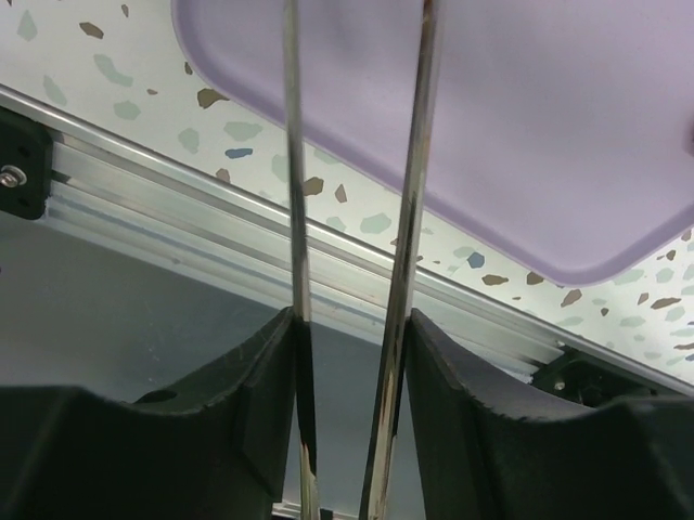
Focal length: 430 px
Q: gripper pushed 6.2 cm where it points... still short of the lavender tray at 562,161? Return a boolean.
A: True
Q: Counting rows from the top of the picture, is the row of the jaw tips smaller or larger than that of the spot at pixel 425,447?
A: Smaller.
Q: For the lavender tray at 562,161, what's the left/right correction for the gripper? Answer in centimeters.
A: 11.9 cm right.
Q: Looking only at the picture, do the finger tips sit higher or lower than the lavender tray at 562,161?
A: Lower.
